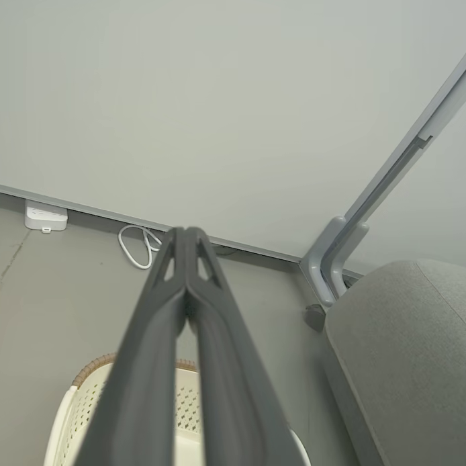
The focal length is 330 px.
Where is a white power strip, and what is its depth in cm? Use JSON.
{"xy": [46, 218], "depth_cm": 76.6}
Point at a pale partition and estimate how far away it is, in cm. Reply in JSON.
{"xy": [168, 103], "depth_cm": 65.3}
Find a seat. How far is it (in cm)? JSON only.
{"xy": [436, 358], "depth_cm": 45.9}
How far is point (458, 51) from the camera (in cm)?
63.7
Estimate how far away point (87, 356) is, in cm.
57.3
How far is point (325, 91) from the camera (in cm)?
66.6
